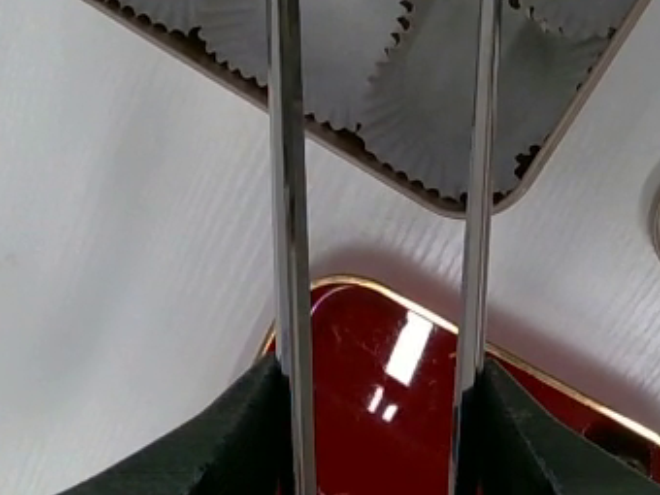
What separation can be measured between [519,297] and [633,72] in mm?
87

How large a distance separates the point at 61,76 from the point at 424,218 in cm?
14.9

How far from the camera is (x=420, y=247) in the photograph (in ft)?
0.920

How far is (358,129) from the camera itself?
23.8cm

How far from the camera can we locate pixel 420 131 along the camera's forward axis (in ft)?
0.818

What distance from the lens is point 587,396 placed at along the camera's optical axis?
26.8 centimetres

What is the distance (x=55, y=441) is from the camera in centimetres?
34.6

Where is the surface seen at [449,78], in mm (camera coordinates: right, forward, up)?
(39, 249, 55)

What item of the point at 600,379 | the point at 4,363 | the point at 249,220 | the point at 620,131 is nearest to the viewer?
the point at 620,131

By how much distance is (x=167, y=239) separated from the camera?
0.307 m

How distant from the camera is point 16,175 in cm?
31.7

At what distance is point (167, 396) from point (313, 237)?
0.097m

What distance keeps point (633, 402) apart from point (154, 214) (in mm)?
198

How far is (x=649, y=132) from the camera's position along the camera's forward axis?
0.250 metres

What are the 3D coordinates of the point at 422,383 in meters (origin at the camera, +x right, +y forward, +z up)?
(0.036, 0.291, -0.053)

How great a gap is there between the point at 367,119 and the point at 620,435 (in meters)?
0.146

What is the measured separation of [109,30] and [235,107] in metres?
0.055

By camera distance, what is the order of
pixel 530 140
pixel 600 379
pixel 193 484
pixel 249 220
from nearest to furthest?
1. pixel 193 484
2. pixel 530 140
3. pixel 600 379
4. pixel 249 220

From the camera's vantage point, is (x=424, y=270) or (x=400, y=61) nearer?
(x=400, y=61)

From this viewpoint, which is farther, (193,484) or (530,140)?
(530,140)

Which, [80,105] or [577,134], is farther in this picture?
[80,105]

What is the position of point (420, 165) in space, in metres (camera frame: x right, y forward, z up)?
(0.029, 0.241, 0.026)

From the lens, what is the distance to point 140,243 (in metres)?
0.310
